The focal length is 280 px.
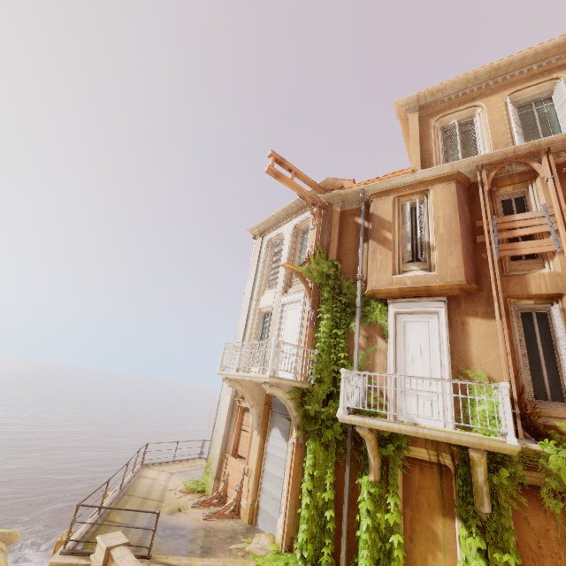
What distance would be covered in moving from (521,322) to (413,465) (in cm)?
482

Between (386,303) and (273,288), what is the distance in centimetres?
596

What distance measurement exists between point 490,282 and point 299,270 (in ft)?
19.0

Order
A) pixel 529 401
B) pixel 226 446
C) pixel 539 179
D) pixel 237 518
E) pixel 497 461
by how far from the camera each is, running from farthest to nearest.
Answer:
1. pixel 226 446
2. pixel 237 518
3. pixel 539 179
4. pixel 529 401
5. pixel 497 461

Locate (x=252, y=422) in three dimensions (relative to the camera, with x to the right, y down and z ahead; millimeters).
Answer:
(-1172, 5353, 10875)

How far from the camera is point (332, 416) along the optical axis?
8.53m

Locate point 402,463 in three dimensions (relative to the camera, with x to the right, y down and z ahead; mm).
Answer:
(3225, 4868, 7617)

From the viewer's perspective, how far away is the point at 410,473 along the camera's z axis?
7.45 m

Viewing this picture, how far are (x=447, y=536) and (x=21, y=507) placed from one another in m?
37.5

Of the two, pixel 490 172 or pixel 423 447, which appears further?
pixel 490 172

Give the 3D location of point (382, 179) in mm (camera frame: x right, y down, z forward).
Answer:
(3799, -3967, 10805)

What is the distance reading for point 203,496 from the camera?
1147cm

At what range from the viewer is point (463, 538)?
6.29 metres

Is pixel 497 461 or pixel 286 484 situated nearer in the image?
pixel 497 461

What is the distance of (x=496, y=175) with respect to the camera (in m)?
9.18

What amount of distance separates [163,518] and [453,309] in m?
11.3

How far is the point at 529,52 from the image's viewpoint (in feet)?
31.5

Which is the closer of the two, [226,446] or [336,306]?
[336,306]

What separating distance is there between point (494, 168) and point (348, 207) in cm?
491

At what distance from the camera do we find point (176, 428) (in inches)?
3120

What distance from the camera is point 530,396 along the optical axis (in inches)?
273

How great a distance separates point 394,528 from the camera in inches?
273

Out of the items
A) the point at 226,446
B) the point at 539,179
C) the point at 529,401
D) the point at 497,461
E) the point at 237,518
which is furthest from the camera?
the point at 226,446
